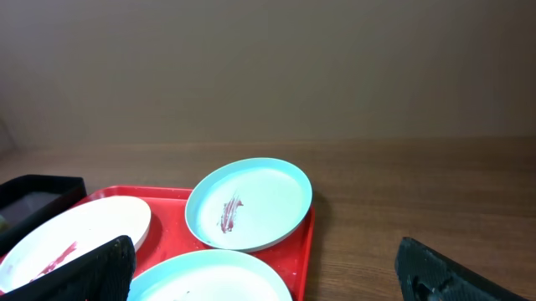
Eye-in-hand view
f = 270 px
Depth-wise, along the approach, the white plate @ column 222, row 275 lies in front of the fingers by 14.0 cm.
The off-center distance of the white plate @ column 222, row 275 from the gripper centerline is 4.8 cm left.
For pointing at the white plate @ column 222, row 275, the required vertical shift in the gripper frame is down.
